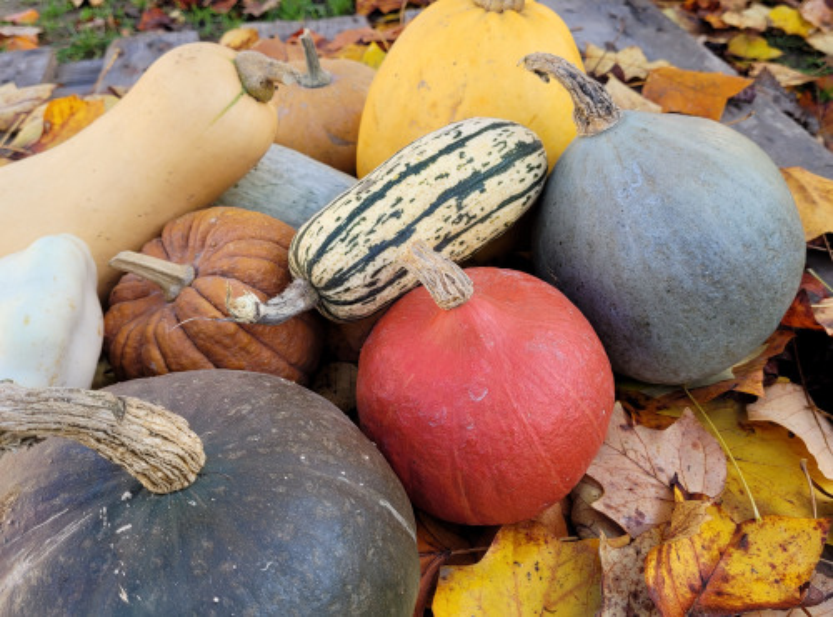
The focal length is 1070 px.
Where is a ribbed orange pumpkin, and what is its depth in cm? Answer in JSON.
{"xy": [202, 297], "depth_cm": 68.8}
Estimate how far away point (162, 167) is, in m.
0.752
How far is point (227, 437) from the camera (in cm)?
57.4
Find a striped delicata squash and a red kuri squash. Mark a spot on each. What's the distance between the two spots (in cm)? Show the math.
Striped delicata squash: at (405, 212), depth ≈ 66.6 cm
Red kuri squash: at (483, 391), depth ≈ 60.3 cm
Difference across the image ≈ 11.5 cm
Depth difference = 66.6 - 60.3 = 6.3 cm
Straight-line distance = √(difference across the image² + depth difference²) = √(11.5² + 6.3²) = 13.1 cm
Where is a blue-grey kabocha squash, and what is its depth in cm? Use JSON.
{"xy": [667, 234], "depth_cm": 66.2}
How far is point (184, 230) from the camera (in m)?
0.735
